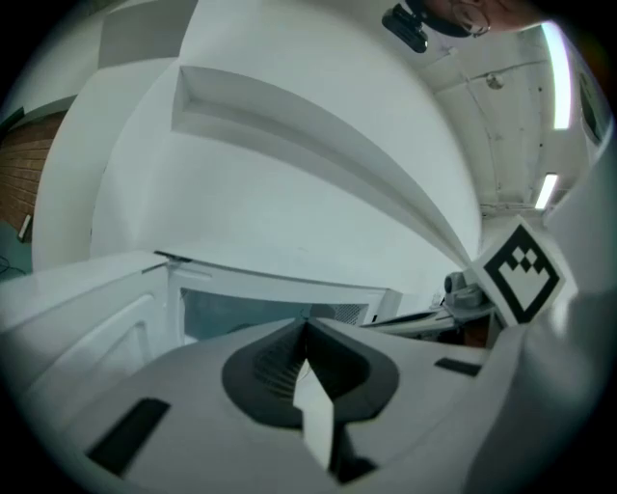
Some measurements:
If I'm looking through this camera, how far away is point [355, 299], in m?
0.220

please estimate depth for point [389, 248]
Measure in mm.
776

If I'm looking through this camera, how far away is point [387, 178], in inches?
25.9

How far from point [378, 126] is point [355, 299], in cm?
65.1

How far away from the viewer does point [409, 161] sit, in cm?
55.7

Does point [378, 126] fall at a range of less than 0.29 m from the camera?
No.

